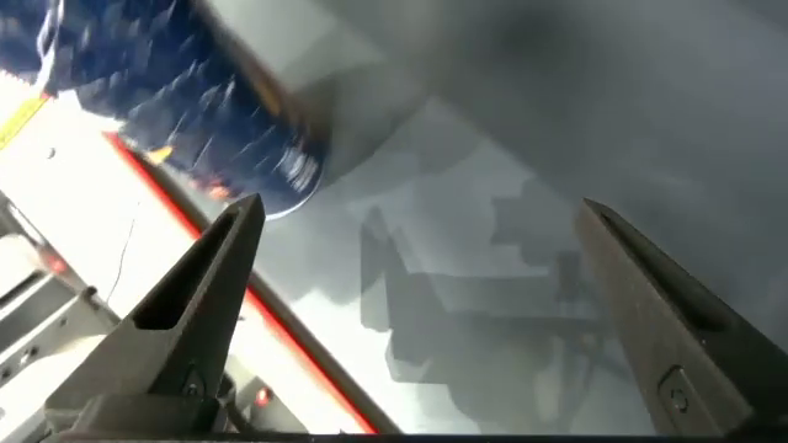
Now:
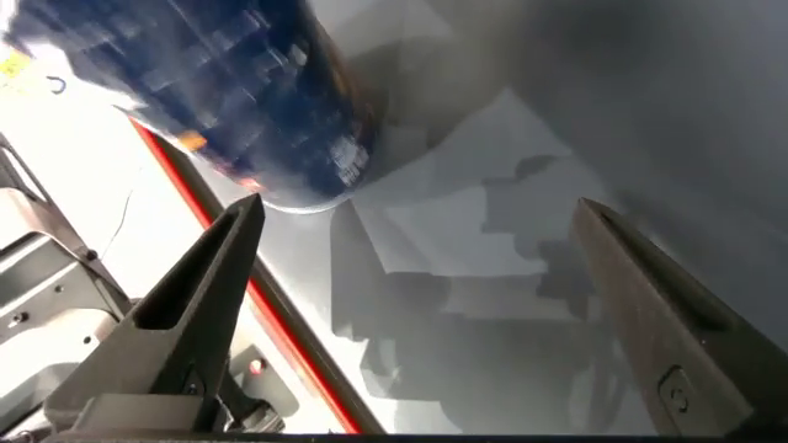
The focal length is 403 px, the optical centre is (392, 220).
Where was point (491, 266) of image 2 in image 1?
[432, 243]
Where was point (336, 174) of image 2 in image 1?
[286, 180]
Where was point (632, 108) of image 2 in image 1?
[529, 98]
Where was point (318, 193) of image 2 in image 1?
[278, 199]
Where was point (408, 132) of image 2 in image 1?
[351, 143]
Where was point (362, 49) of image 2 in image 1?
[306, 81]
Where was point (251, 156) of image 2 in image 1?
[208, 166]
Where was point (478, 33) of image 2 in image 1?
[400, 55]
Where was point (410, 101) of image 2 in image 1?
[350, 118]
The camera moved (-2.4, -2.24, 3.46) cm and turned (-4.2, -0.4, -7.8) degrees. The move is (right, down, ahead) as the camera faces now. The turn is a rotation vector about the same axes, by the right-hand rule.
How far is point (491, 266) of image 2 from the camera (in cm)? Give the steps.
Same point in image 1: (432, 243)
Lens distortion: small
Corrected for the turn = (432, 243) rotated by (4.2, 0.4, 7.8) degrees = (433, 219)
Disparity in x = 433 - 491 = -58 px
Pixels from centre = 433 - 392 = 41 px
Depth = (focal length * move right - pixels from centre * move ahead) / disparity = (403 * (-2.4) - 41 * 3.46) / (-58) = (-967.2 - 141.86) / (-58) = -1109.06 / (-58) = 19.1 cm
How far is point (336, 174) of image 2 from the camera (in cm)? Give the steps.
Same point in image 1: (286, 180)
Lens distortion: small
Corrected for the turn = (286, 180) rotated by (4.2, 0.4, 7.8) degrees = (296, 136)
Disparity in x = 296 - 336 = -40 px
Pixels from centre = 296 - 392 = -96 px
Depth = (focal length * move right - pixels from centre * move ahead) / disparity = (403 * (-2.4) - (-96) * 3.46) / (-40) = (-967.2 - (-332.16)) / (-40) = -635.04 / (-40) = 15.9 cm
